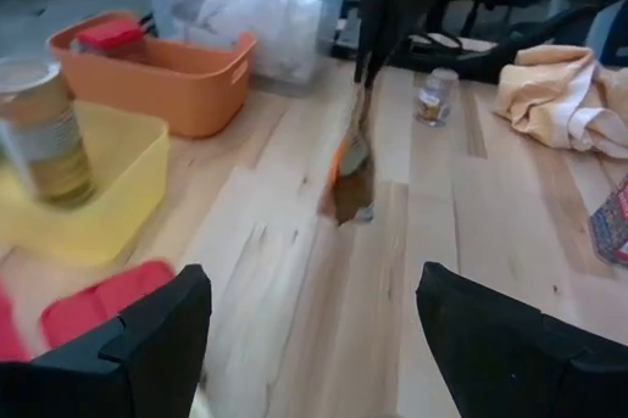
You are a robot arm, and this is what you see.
<question>i need to know: does the tan cylinder go farther from the camera or closer to the camera when it's moved to the jar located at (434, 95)?</question>
<answer>farther</answer>
<question>Which direction should the gripper move sideways to line up with the tan cylinder?</question>
<answer>left</answer>
<question>Taking the jar as the fixed target, in which direction, right or left, must the tan cylinder travel within the frame?</question>
<answer>right</answer>
